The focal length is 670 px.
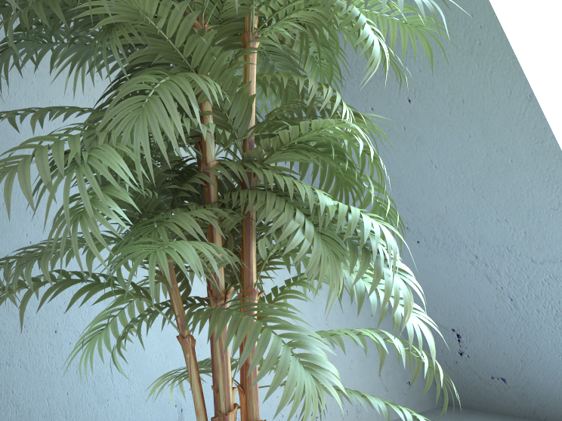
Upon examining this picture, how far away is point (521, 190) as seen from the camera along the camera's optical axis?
211 centimetres

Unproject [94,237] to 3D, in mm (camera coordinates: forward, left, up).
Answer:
(1157, 324, -47)

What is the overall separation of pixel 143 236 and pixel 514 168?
1.39 meters

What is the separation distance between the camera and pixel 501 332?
2605mm

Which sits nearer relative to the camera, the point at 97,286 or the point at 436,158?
the point at 97,286

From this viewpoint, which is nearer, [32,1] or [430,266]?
[32,1]

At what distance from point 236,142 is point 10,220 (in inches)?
44.3

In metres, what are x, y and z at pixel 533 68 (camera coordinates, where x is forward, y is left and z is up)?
(1.88, -0.70, 0.39)

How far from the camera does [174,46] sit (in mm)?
1168

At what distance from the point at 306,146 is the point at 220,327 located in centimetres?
39

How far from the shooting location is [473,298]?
2583mm

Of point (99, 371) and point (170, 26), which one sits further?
point (99, 371)

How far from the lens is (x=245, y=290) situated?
4.15ft

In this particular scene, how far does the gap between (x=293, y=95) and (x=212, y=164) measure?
1.42ft

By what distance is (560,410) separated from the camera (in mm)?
2681

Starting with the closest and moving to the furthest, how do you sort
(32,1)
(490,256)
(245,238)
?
1. (32,1)
2. (245,238)
3. (490,256)

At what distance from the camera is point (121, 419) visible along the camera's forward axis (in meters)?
2.22

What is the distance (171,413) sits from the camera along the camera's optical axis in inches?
91.9

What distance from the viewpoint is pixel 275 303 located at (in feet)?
4.38

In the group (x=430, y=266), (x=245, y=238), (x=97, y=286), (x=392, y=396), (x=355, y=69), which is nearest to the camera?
(x=97, y=286)

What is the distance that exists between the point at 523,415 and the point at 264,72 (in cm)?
208

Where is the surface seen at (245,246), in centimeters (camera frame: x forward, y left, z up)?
(127, 7, -7)

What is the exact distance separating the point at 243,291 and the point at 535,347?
1675mm
